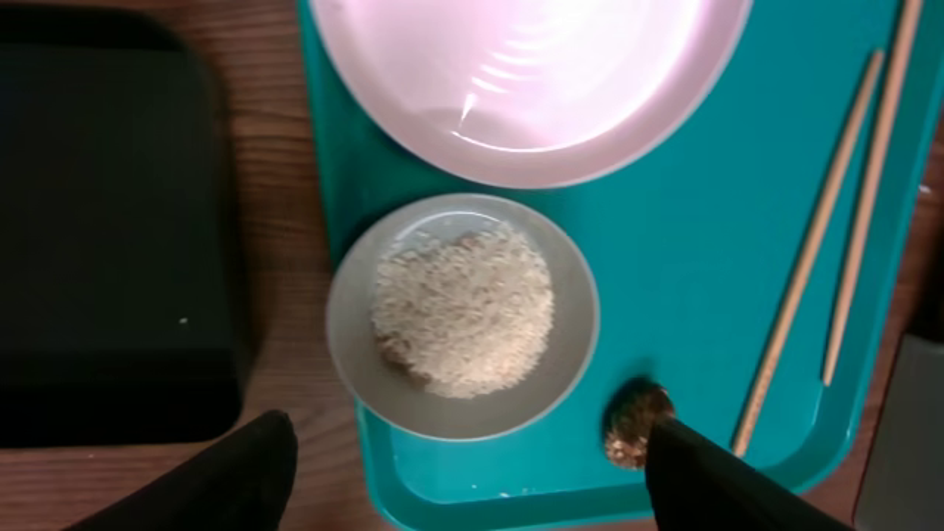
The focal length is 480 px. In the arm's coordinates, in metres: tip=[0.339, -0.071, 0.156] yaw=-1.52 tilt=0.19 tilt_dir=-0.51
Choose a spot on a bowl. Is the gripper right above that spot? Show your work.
Bowl: at (447, 216)
Going straight down, the gripper lands at: (440, 244)
Gap right in the image ~ 0.004 m
Gap up in the image ~ 0.015 m
Image right, in the arm's axes = (cos(yaw), sin(yaw)) = (cos(-1.52), sin(-1.52)) = (0.051, -0.999)
Image up, in the arm's axes = (-sin(yaw), cos(yaw)) = (0.999, 0.051)
Move = gap right * image right + gap up * image up = 0.004 * (0.051, -0.999) + 0.015 * (0.999, 0.051) = (0.015, -0.003) m
Target = tip + move = (0.339, -0.071) + (0.015, -0.003) = (0.354, -0.074) m
Distance to move = sqrt(0.015**2 + (-0.003)**2) = 0.015 m
Lined up (within 0.02 m)? 0.015 < 0.02, so yes
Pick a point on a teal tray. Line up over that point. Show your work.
Teal tray: at (686, 226)
Going straight down, the gripper lands at: (440, 244)
Gap right in the image ~ 0.133 m
Gap up in the image ~ 0.007 m
Image right, in the arm's axes = (cos(yaw), sin(yaw)) = (cos(-1.52), sin(-1.52)) = (0.051, -0.999)
Image up, in the arm's axes = (-sin(yaw), cos(yaw)) = (0.999, 0.051)
Move = gap right * image right + gap up * image up = 0.133 * (0.051, -0.999) + 0.007 * (0.999, 0.051) = (0.014, -0.133) m
Target = tip + move = (0.339, -0.071) + (0.014, -0.133) = (0.353, -0.204) m
Distance to move = sqrt(0.014**2 + (-0.133)**2) = 0.134 m
Already lined up (within 0.02 m)? 0.134 >= 0.02, so no
